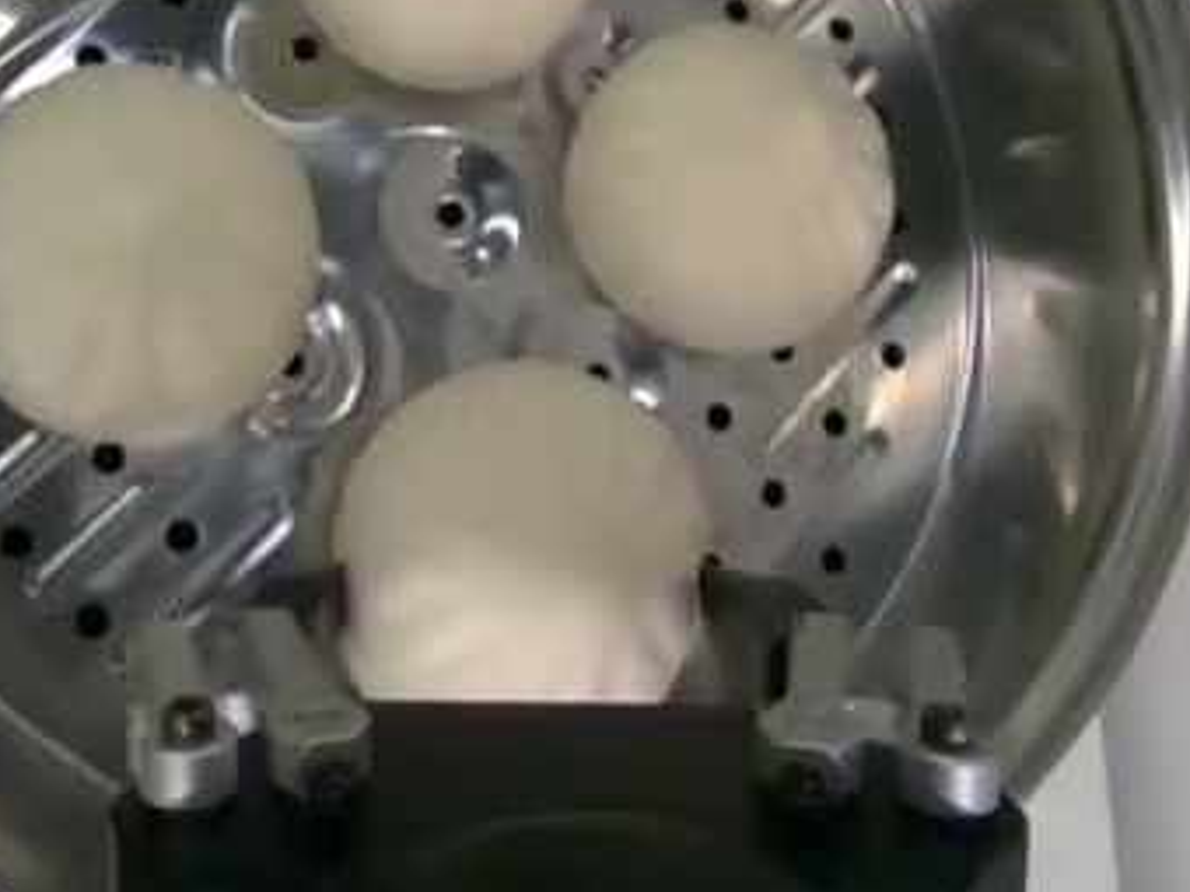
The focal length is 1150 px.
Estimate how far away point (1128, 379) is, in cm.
24.0
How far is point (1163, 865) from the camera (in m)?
0.433
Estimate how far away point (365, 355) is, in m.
0.262
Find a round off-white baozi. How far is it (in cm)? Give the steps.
Pixel: (131, 250)
Endpoints: (129, 68), (129, 439)
Apparent size = 439 − 68 = 371 px
Physical size ≈ 7.3 cm
Depth = focal length × physical size / apparent size = 1150 × 7.3 / 371 = 22.6 cm
